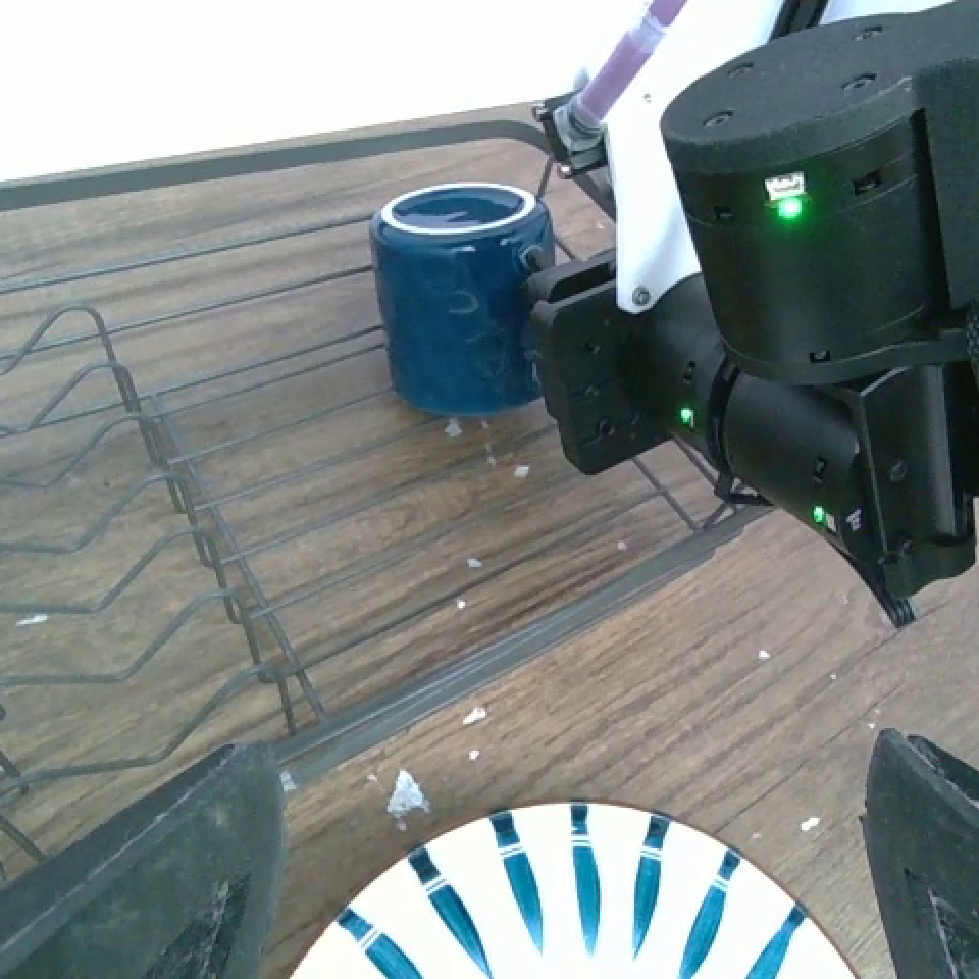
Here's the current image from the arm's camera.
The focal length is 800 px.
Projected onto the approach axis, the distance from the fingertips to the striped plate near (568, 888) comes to 0.11 m.
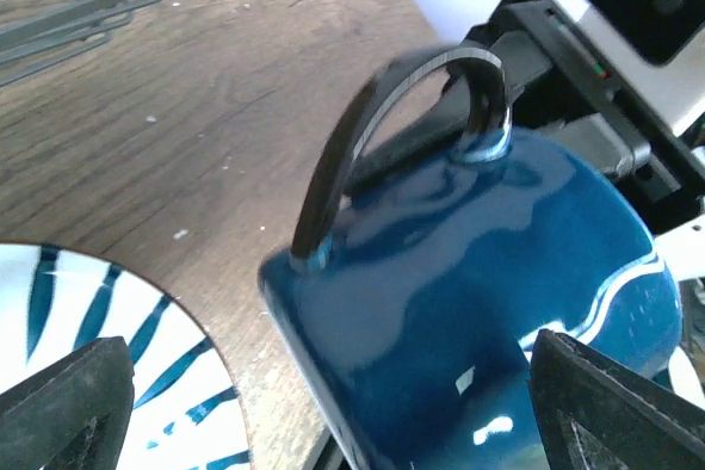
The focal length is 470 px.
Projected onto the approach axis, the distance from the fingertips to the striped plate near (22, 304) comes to 0.08 m.
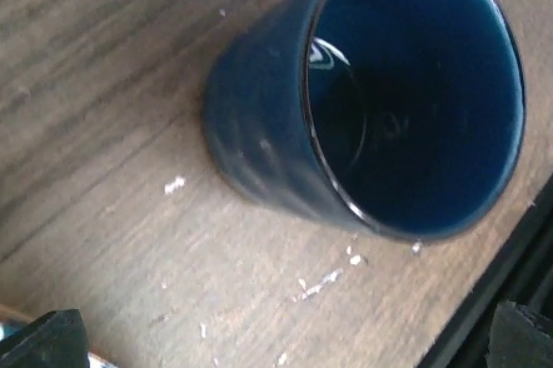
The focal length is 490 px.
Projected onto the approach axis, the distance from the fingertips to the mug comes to 0.14 m.
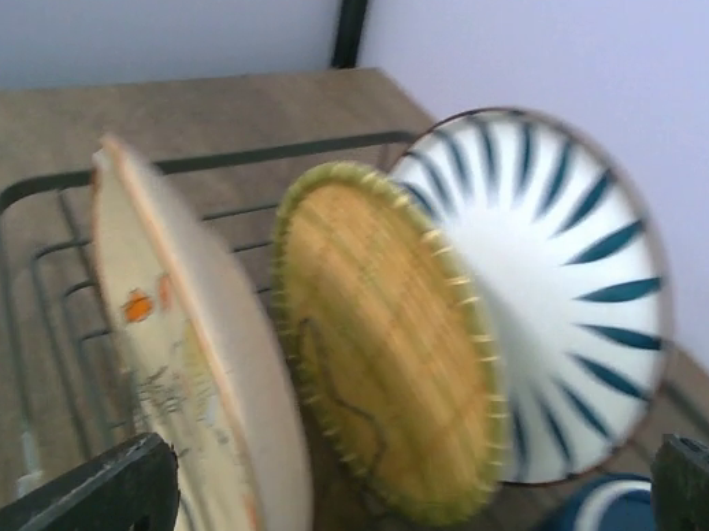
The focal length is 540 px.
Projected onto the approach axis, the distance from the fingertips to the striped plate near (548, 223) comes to 0.18 m.
